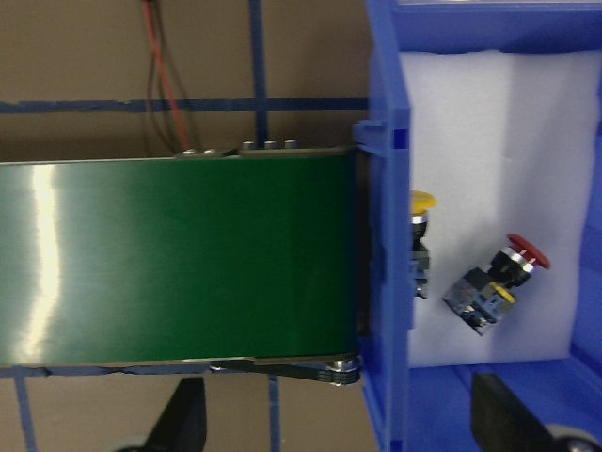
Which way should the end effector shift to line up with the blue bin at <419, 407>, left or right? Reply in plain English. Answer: Relative to the end effector, the blue bin at <419, 407> falls on the right.
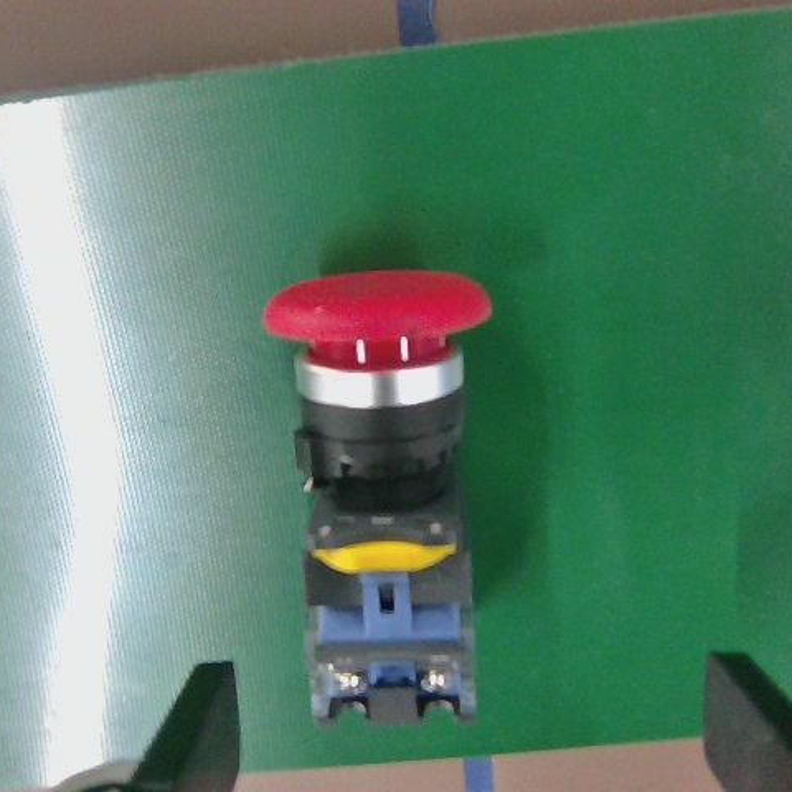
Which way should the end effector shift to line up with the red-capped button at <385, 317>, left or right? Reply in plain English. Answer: Relative to the end effector, the red-capped button at <385, 317> falls on the left.
